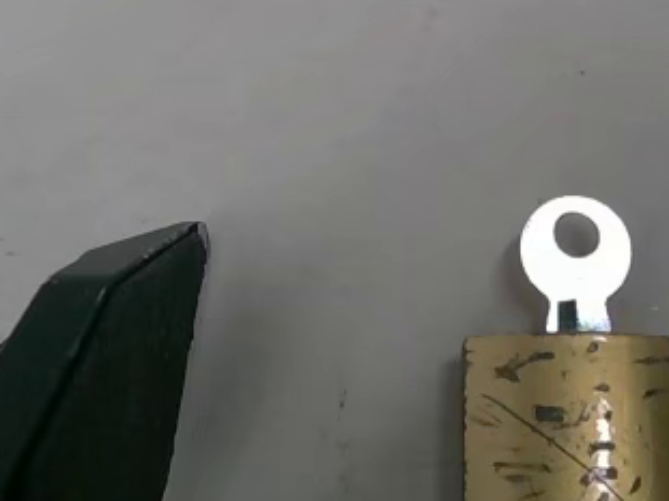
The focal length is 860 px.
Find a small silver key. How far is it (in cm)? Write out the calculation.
Position in the image: (573, 259)
Edge pixels: (521, 264), (629, 264)
Size in the image = 629 - 521 = 108 px
Physical size ≈ 1.2 cm
Depth = focal length × physical size / size in the image = 860 × 1.2 / 108 = 9.6 cm
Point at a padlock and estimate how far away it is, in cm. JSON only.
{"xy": [577, 444], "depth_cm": 8.4}
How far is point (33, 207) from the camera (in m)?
0.107
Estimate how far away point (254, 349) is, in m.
0.099
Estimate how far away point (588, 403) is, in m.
0.086
